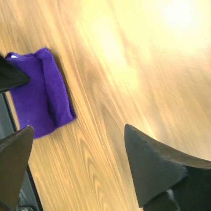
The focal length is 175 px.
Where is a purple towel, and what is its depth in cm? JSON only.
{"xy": [39, 97], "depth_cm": 33.1}
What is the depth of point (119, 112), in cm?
26.9
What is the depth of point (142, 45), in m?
0.238
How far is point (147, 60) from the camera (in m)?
0.236
